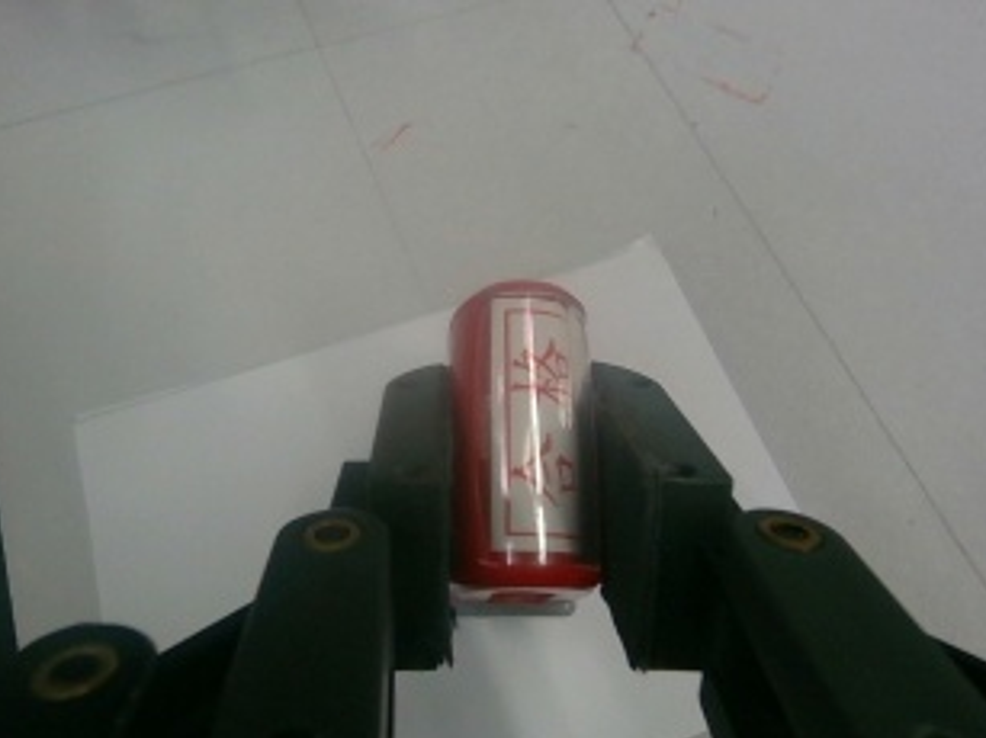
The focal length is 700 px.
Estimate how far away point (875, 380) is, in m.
0.17
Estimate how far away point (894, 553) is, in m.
0.15
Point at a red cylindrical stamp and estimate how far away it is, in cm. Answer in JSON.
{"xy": [525, 563], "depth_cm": 8.3}
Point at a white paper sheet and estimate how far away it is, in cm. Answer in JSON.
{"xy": [213, 457], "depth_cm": 15.8}
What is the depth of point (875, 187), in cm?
19.4
